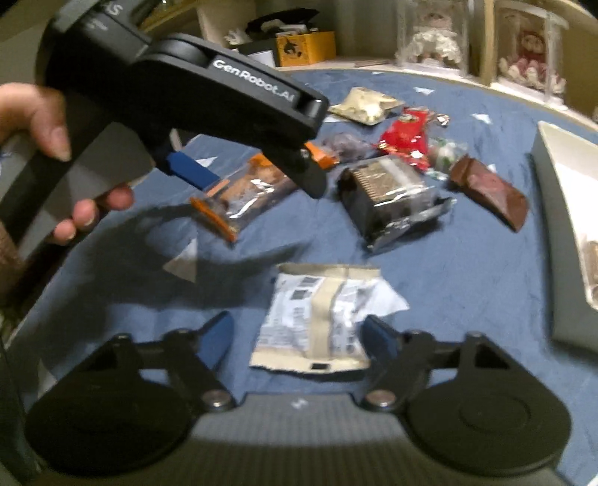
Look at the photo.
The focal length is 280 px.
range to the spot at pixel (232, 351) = 0.16 meters
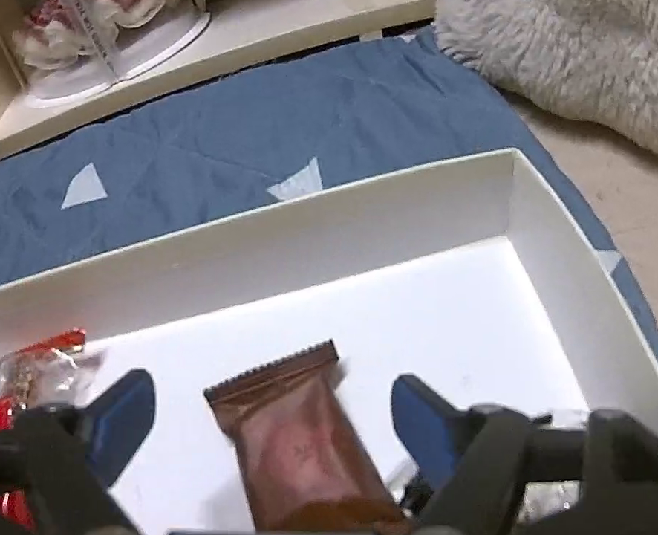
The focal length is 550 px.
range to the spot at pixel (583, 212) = 0.25 meters
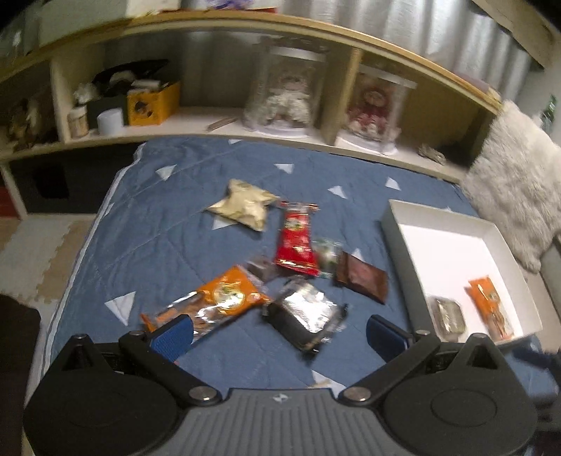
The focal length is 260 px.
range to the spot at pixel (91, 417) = 0.04 meters
